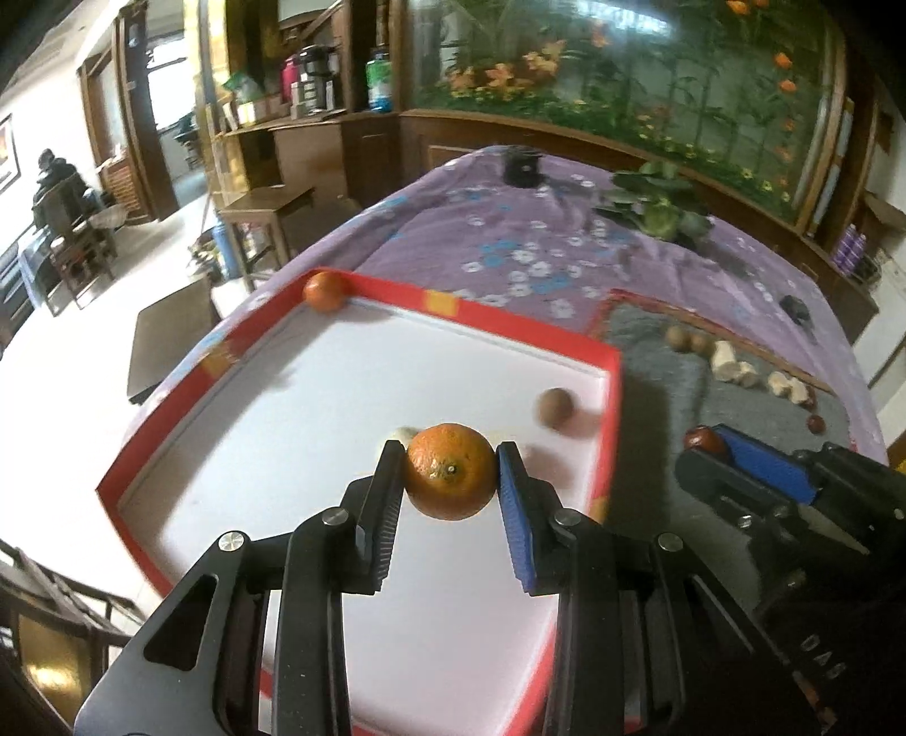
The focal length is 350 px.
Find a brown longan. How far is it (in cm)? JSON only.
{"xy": [555, 406], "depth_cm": 19.3}
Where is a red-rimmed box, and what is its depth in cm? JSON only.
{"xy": [186, 386], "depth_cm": 19.1}
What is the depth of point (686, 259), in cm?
37.6
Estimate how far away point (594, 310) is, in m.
0.30
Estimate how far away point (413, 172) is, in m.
1.38
